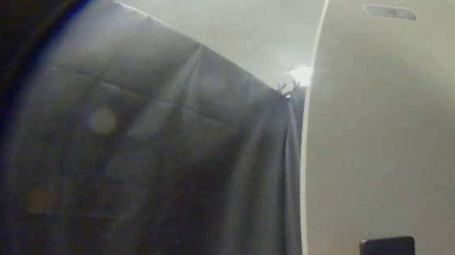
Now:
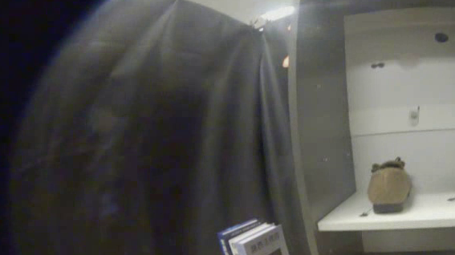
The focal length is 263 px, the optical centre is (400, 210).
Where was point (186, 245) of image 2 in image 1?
out of view
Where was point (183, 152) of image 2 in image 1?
[204, 230]
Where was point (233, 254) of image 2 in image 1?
out of view
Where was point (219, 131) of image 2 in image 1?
[242, 210]
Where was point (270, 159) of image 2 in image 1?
[293, 245]
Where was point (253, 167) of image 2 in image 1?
[275, 250]
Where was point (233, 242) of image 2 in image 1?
out of view
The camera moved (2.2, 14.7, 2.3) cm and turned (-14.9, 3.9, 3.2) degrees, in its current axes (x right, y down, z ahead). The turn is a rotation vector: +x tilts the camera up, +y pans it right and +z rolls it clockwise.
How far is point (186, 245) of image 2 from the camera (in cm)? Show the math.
In image 1: out of view, so can't triangulate
Estimated depth ≈ 59.5 cm
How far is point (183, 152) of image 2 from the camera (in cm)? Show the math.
In image 1: (204, 230)
Lens distortion: too large to triangulate
Estimated depth ≈ 58.5 cm
